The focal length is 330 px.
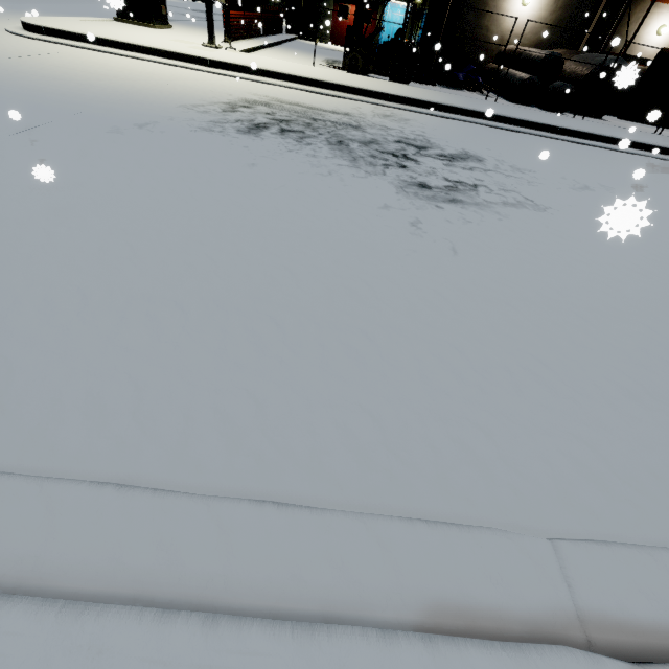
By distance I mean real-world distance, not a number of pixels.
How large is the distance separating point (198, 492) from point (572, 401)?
2273mm

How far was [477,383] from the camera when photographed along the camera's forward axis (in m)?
2.17

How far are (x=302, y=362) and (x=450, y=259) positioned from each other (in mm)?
2045

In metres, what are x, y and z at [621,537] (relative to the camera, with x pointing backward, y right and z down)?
(-1.59, 1.36, 0.96)

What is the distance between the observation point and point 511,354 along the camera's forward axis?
7.91 feet

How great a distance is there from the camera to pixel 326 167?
4.77m

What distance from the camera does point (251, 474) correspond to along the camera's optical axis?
5.05ft

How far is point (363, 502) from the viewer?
1526 mm

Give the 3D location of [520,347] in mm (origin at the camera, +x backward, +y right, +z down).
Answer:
(-2490, 1381, 97)

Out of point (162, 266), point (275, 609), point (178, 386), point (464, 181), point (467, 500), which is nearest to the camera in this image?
point (275, 609)

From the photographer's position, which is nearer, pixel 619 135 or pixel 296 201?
pixel 296 201

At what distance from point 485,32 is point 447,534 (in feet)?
76.0

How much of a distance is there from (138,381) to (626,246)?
5.63 m

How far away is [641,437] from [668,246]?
13.5 ft

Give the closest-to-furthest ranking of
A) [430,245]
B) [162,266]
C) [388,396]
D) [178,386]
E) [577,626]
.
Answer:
[577,626] → [178,386] → [388,396] → [162,266] → [430,245]

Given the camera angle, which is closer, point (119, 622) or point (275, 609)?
point (119, 622)

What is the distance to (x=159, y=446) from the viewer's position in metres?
1.56

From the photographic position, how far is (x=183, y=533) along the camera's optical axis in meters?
1.27

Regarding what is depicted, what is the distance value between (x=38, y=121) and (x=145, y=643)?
19.9ft

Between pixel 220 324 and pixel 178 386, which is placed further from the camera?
pixel 220 324

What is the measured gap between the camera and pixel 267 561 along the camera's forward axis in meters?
1.25

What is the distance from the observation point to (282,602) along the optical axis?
1163mm

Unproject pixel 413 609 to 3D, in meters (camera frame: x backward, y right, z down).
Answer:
(-1.20, 0.28, 0.99)
